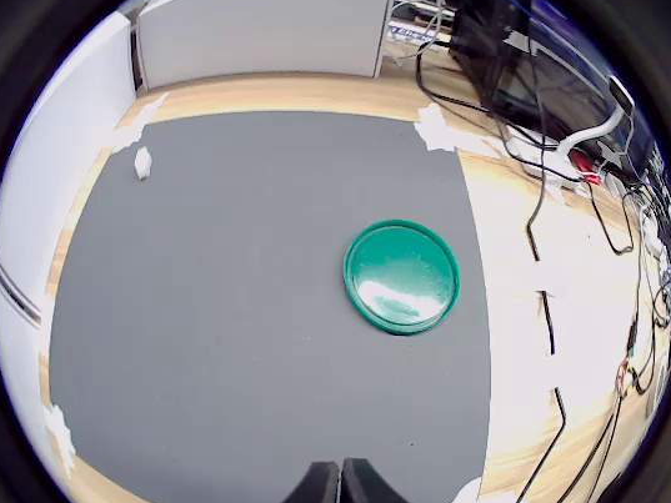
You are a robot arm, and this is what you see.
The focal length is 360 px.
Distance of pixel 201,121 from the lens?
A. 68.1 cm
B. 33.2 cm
B. 33.2 cm
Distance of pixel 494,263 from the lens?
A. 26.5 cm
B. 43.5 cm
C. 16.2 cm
A. 26.5 cm
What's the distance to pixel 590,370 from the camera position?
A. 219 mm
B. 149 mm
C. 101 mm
A. 219 mm
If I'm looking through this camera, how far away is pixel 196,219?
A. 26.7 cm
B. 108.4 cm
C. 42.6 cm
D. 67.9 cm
A. 26.7 cm
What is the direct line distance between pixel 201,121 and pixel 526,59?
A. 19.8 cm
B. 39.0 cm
B. 39.0 cm
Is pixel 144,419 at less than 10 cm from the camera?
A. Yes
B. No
B. No
